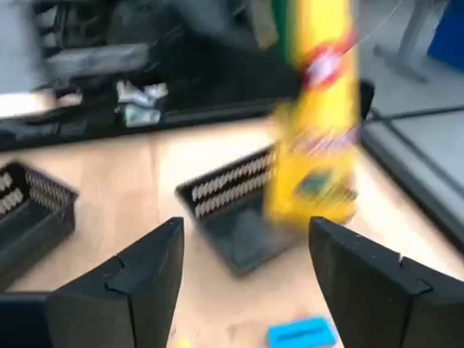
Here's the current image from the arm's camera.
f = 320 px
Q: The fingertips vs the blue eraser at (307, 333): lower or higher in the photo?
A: higher
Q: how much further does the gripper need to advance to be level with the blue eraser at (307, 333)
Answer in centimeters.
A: 10.3
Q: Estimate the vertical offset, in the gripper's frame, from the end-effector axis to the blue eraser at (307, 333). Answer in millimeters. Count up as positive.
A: -158
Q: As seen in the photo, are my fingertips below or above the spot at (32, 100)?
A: below
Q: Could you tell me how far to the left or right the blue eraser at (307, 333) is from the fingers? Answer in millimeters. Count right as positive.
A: +65
